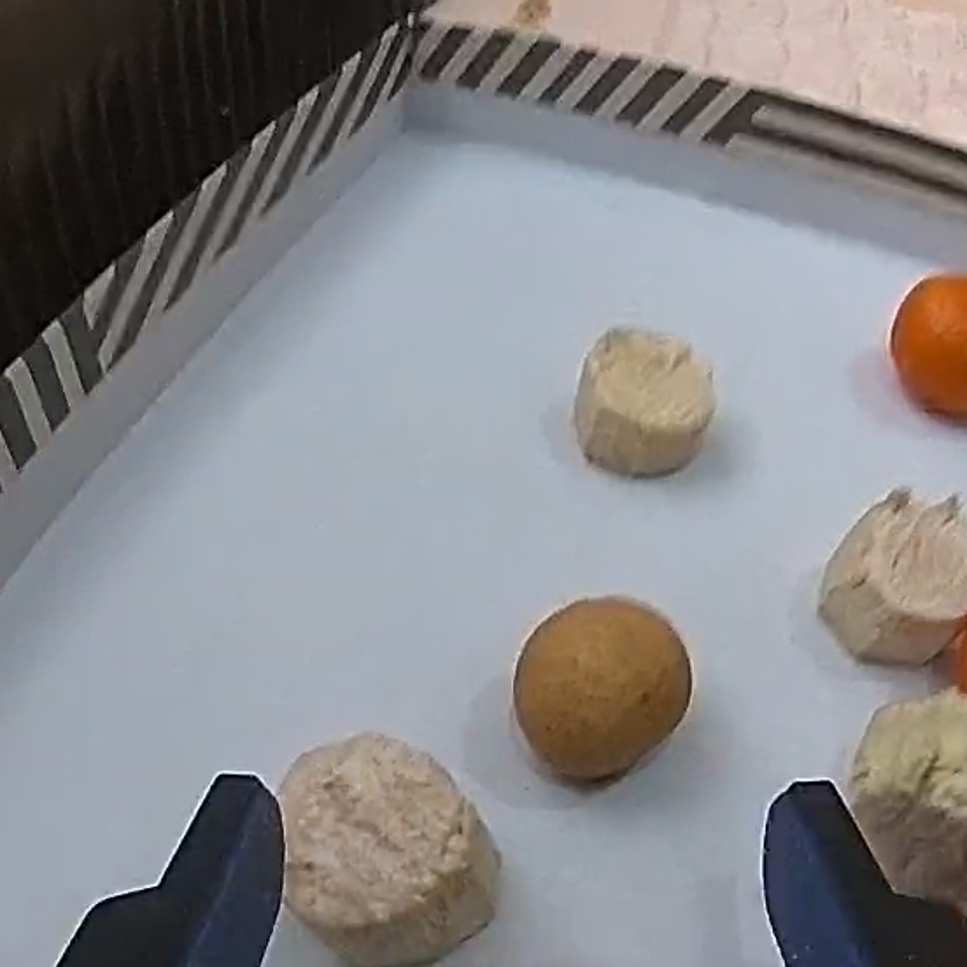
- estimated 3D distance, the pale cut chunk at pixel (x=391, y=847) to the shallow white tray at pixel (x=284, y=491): 3in
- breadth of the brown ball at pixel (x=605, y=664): 1in
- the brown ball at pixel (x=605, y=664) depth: 6in
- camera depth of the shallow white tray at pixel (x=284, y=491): 8in
